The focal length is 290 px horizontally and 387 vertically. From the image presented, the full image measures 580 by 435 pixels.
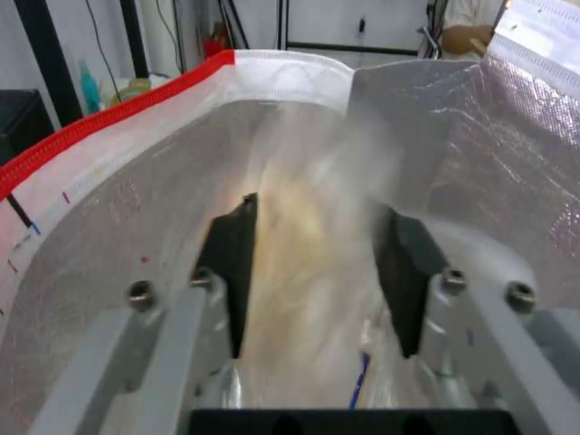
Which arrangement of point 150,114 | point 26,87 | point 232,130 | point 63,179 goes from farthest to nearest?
point 26,87 → point 232,130 → point 150,114 → point 63,179

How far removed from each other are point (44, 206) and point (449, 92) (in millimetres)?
285

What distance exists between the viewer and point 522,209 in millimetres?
222

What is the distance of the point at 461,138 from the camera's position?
10.07 inches

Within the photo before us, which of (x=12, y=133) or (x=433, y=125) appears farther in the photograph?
(x=12, y=133)

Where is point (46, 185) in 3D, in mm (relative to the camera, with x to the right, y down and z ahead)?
(-125, -12, 147)

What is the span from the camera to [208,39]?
2442mm

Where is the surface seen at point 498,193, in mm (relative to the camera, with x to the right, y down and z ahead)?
(166, -15, 237)

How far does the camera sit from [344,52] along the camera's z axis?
2.813 meters

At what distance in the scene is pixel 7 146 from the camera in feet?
1.600

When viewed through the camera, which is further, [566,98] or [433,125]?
[433,125]

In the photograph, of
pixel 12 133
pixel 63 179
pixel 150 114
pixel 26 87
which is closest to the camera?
pixel 63 179

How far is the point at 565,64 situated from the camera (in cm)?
19.3

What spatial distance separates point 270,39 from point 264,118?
2.860 meters

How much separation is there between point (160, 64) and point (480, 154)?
166.7cm

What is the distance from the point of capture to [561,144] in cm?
19.4

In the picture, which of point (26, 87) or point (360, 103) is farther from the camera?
point (26, 87)

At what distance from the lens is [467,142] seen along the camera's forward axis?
0.252 m

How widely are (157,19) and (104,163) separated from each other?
5.229 ft

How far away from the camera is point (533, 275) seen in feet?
0.708

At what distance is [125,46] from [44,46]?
24.87 inches

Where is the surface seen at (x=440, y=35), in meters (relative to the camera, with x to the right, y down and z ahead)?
(0.849, -0.787, 1.681)

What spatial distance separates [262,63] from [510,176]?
0.203m
